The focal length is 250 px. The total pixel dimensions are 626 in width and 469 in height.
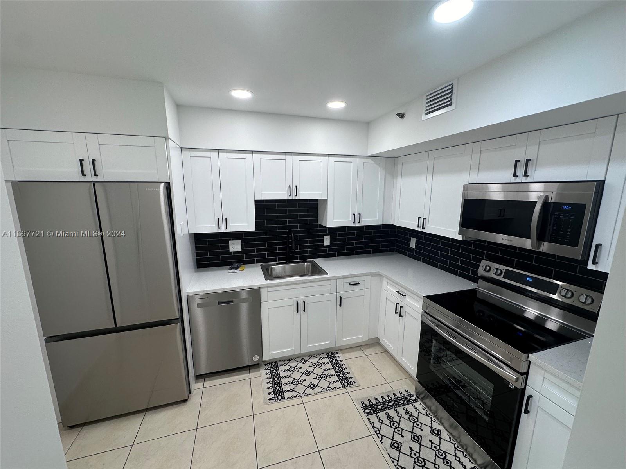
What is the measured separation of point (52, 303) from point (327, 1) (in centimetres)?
239

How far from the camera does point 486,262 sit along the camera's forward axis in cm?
212

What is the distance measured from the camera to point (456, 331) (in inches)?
67.6

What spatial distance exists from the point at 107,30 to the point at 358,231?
2.71m

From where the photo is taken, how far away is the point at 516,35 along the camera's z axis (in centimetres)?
122

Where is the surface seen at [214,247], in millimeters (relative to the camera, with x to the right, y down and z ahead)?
(-1068, 138, 2756)

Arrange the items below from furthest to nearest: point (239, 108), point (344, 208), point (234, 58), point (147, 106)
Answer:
point (344, 208) → point (239, 108) → point (147, 106) → point (234, 58)

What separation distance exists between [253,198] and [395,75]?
5.14 ft

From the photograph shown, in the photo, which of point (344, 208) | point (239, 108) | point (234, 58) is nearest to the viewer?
point (234, 58)

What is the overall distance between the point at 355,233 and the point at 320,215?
0.55 meters

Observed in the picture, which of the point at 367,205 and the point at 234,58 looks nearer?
the point at 234,58

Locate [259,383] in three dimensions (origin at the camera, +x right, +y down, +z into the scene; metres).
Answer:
(-0.48, 1.35, 2.30)

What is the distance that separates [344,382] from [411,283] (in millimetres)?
1084

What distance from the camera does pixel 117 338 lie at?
186 cm

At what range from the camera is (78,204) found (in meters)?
1.64

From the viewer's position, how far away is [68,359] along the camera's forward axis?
1.81 meters

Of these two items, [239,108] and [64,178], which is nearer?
[64,178]

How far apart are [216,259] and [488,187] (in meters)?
2.57

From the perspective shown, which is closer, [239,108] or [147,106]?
[147,106]

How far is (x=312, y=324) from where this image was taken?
101 inches

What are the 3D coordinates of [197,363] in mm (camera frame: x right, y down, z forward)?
(-1031, 1150, 2264)

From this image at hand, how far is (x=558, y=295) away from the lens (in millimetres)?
1639

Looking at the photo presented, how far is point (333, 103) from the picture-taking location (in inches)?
84.4
